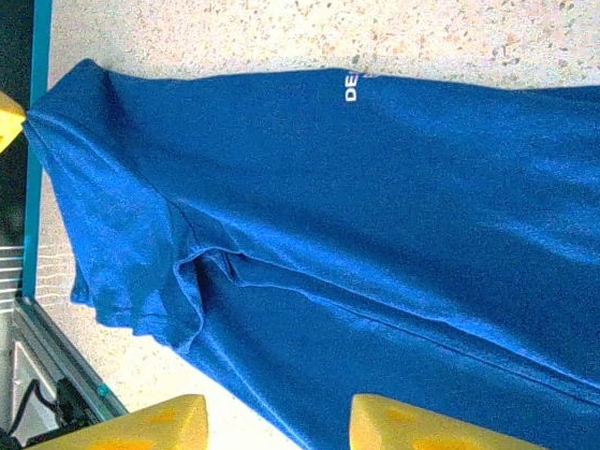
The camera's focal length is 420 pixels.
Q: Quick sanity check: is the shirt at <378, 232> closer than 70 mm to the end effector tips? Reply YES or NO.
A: NO
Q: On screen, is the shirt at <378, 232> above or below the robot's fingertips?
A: above
